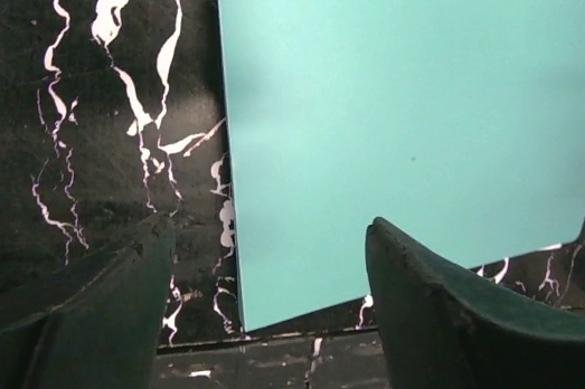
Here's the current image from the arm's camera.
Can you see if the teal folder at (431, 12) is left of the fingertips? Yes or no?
No.

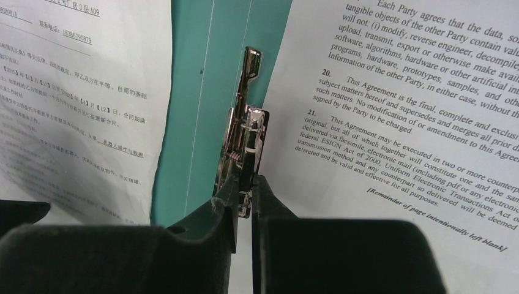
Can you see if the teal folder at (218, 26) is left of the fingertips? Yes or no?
Yes.

